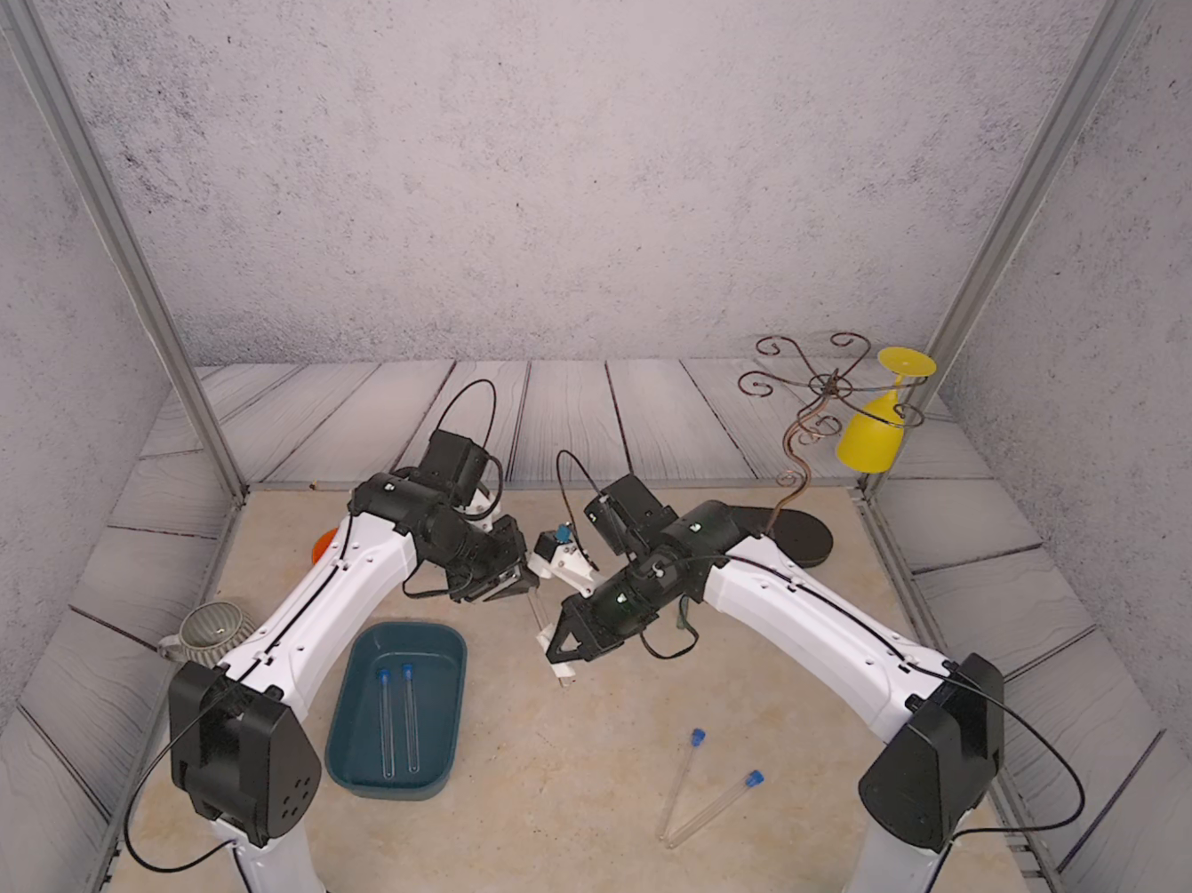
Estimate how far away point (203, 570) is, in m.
1.170
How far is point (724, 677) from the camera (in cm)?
97.6
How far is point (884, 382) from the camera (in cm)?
92.9
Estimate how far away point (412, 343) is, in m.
1.059
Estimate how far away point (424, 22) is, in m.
0.748
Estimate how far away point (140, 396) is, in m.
0.983
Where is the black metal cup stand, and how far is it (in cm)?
(828, 396), 92.3 cm
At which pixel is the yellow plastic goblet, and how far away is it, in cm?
(869, 441), 99.2 cm
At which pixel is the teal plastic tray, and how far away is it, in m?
(397, 714), 0.937 m
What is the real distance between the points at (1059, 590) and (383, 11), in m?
1.062
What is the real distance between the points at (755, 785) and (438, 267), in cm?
83.5
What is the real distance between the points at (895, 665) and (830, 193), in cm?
69.3
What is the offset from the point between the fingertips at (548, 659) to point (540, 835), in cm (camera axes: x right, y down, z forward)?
-0.7, 23.3, 7.1
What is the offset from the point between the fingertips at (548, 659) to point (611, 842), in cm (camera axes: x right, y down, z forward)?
8.1, 24.0, 6.6
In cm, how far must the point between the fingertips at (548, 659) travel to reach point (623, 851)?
27.2
